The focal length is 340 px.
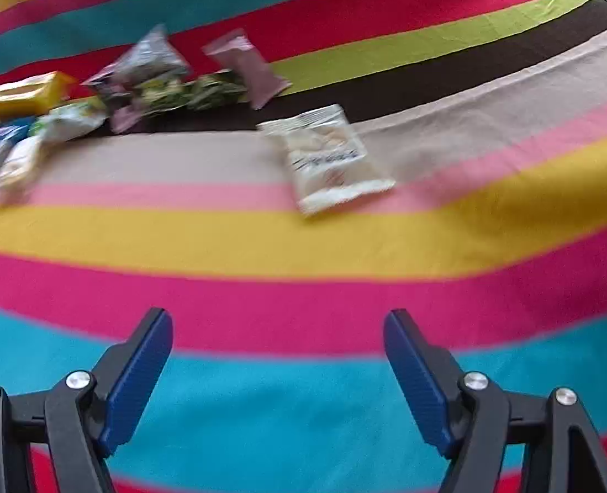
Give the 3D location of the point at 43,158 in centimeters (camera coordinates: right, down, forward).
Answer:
(-23.7, -7.7, 23.7)

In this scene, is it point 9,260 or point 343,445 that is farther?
point 9,260

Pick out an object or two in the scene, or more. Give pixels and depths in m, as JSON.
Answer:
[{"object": "white biscuit packet", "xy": [329, 159], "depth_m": 0.230}, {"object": "bedspread", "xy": [274, 239], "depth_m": 0.203}]

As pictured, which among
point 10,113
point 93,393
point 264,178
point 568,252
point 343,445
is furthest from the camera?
point 10,113

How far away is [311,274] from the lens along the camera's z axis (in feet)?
0.623

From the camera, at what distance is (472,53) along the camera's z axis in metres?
0.220

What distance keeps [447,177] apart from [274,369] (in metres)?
0.158

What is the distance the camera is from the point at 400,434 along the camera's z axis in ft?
0.453

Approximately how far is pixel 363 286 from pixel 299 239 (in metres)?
0.047

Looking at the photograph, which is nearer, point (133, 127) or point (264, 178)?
point (264, 178)

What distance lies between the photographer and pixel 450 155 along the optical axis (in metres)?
0.207

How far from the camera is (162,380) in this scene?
5.82 inches

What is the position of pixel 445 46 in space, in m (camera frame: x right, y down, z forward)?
(0.123, -0.164, 0.231)

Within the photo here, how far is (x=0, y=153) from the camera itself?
22.5 cm

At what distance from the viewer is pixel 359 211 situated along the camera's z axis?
218mm

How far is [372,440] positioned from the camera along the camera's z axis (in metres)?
0.137

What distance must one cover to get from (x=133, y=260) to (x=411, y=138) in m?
0.204

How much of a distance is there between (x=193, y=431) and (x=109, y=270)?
109 mm
